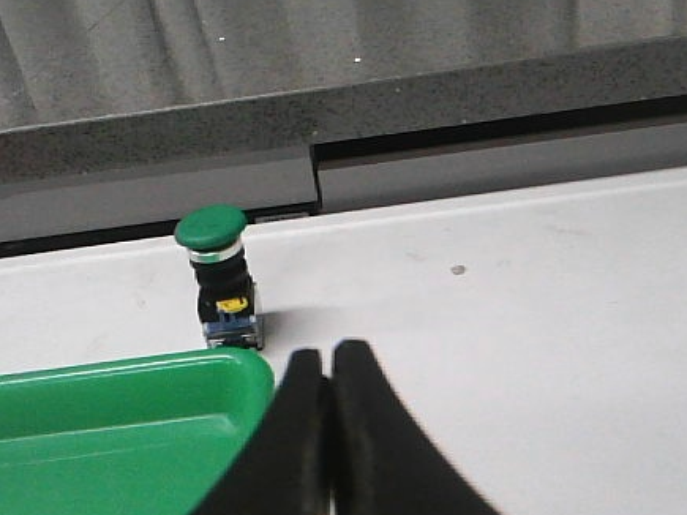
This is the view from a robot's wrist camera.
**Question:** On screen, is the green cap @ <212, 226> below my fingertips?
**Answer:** No.

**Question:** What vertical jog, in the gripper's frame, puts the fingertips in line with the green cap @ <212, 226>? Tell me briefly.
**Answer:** Move the gripper 4 inches down.

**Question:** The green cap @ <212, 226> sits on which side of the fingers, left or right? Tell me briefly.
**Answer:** For the green cap @ <212, 226>, it's left.

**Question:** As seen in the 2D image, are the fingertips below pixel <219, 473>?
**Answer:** No.

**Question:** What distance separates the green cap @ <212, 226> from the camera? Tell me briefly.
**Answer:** Maybe 16 inches.

